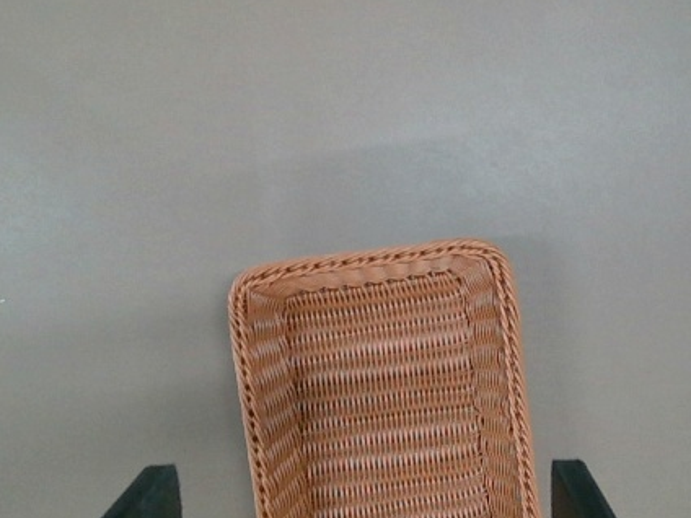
lens-to-basket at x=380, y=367 distance - 60 centimeters
